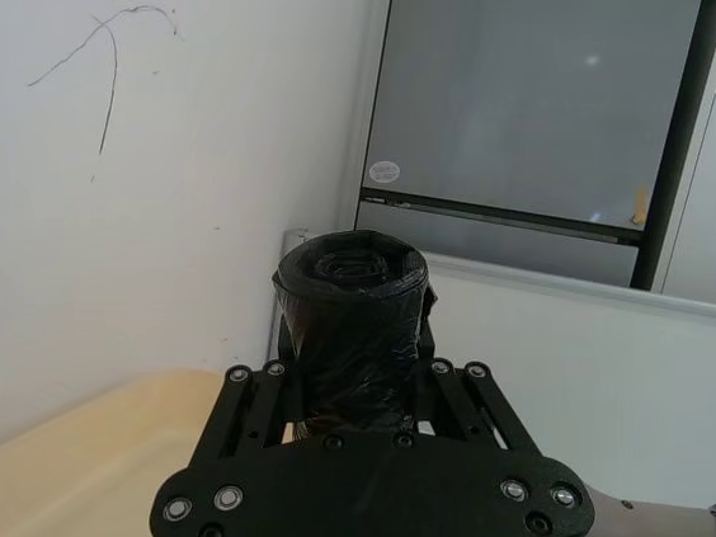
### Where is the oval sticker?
On the lower left of the grey window pane

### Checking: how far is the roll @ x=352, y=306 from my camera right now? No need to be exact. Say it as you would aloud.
fifteen centimetres

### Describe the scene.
A black gripper holds an upright roll of shiny black plastic, which looks like garbage bags. Behind it are a white wall with dark marks and a dark-framed window with a grey pane. A pale cream surface is visible at the lower left.

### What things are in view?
A black gripper, a roll of black plastic, a dark-framed window with an oval sticker, a marked white wall and a pale cream surface.

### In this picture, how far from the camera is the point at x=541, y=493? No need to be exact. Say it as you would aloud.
eleven centimetres

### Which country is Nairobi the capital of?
Kenya

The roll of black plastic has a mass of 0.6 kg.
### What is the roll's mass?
0.6 kg

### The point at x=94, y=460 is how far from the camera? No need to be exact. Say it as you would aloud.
forty-eight centimetres

